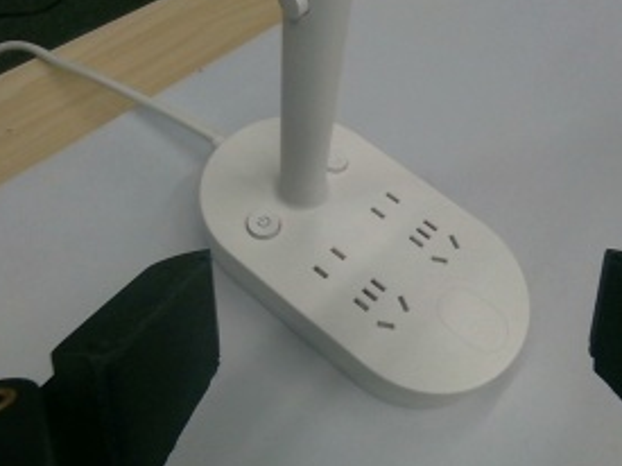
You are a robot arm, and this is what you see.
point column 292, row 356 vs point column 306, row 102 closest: point column 306, row 102
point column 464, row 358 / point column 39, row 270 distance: 0.210 meters
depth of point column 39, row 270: 0.256 meters
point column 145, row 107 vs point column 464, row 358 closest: point column 464, row 358
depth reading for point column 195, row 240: 0.268 meters
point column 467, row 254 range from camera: 0.237 meters
